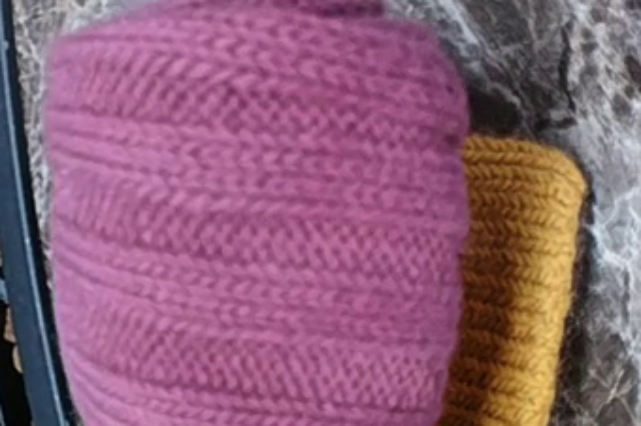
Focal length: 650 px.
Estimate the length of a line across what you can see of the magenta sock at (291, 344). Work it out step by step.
Real size ~ 3.7 cm
Opposite edges: (63, 344), (453, 344)
Size in the image = 453 - 63 = 390 px
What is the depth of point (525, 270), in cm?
7.4
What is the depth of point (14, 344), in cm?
12.7
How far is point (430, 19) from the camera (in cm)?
8.3
